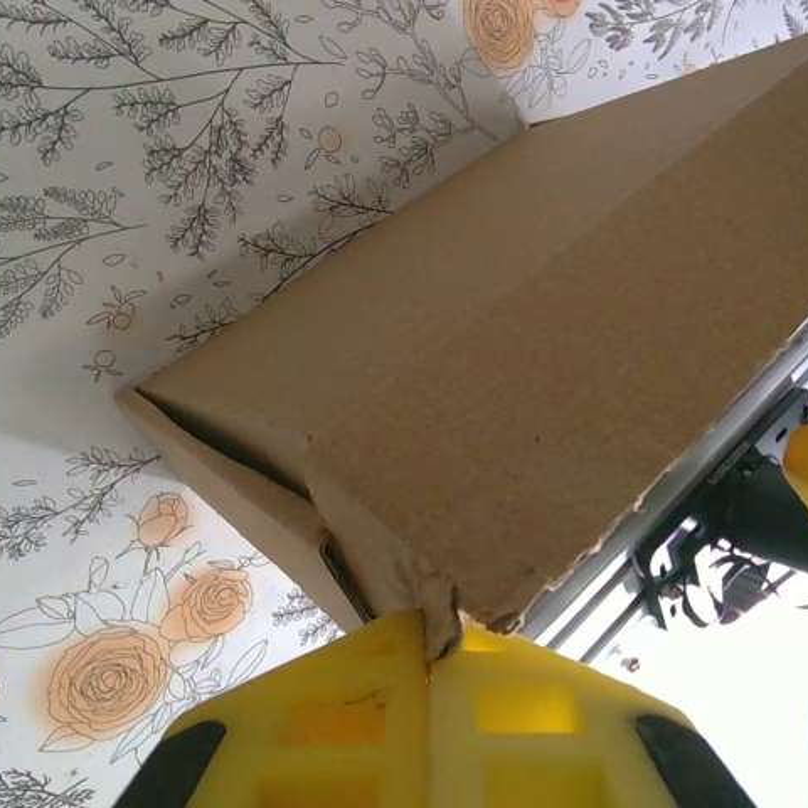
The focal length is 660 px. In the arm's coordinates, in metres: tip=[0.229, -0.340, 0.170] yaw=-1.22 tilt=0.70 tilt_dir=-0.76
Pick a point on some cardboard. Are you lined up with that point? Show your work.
Cardboard: pixel (455, 403)
Where the gripper would land if it went straight down: (362, 599)
Offset right in the picture ≈ 0.004 m
Offset up in the picture ≈ 0.035 m
Picture right, in the arm's axes = (cos(yaw), sin(yaw)) = (cos(-1.22), sin(-1.22)) = (0.344, -0.939)
Picture up, in the arm's axes = (-sin(yaw), cos(yaw)) = (0.939, 0.344)
Move = offset right · picture right + offset up · picture up = 0.004 · (0.344, -0.939) + 0.035 · (0.939, 0.344) = (0.034, 0.008) m
New position = tip + move = (0.229, -0.340) + (0.034, 0.008) = (0.263, -0.332) m
Distance to move = √(0.034² + 0.008²) = 0.035 m
Lined up (within 0.02 m)? 0.035 ≥ 0.02, so no
